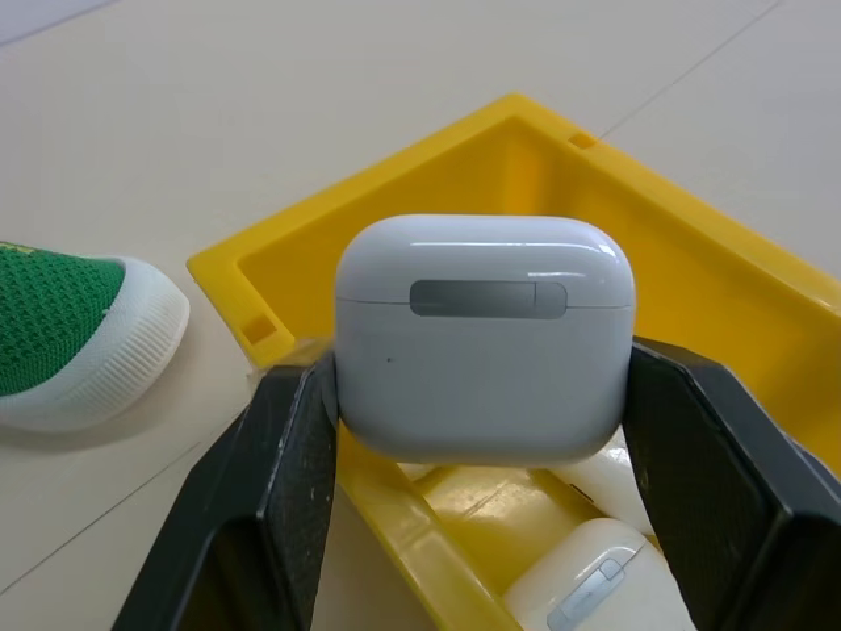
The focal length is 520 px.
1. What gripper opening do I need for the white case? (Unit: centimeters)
4.9
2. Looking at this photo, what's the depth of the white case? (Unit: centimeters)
8.3
